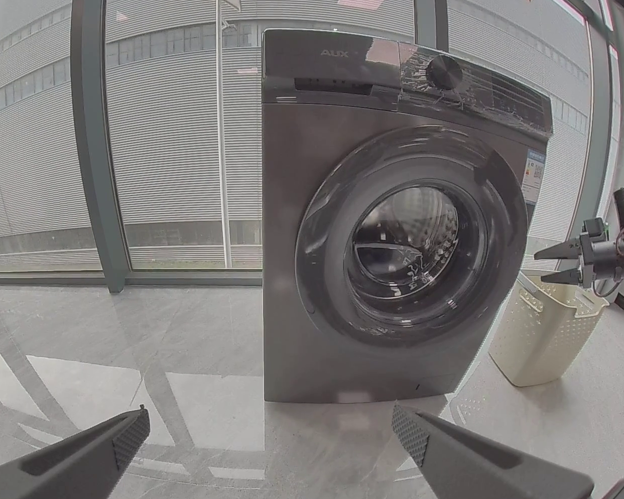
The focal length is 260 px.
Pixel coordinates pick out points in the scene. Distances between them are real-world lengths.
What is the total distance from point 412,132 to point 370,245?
0.705 ft

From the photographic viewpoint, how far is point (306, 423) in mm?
598

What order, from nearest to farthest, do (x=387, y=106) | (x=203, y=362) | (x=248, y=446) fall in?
1. (x=387, y=106)
2. (x=248, y=446)
3. (x=203, y=362)

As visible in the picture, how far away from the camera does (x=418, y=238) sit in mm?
520

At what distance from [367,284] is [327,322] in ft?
0.383

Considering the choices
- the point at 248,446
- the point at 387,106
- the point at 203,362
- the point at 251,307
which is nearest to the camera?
the point at 387,106

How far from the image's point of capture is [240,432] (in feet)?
1.775

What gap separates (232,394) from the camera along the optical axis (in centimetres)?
65.1

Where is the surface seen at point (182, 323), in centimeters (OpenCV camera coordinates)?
(-51.1, 29.2, 92.3)

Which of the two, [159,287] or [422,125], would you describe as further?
[159,287]

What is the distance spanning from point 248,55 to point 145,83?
0.462 meters

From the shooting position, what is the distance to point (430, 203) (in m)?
0.485

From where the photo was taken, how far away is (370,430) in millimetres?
593

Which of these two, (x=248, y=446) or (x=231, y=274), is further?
(x=231, y=274)

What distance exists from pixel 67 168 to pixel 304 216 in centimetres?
131.6

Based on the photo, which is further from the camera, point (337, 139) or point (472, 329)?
point (472, 329)

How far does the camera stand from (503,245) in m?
0.521

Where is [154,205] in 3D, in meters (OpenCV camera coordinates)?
(-0.742, -0.228, 1.100)

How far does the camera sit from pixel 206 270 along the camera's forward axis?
4.123 ft

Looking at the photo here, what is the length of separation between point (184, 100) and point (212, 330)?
0.977 m

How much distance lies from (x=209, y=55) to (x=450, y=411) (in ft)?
5.111

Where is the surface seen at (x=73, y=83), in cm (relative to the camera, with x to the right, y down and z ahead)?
(-93.1, -73.2, 69.5)

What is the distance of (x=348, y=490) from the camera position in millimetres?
437
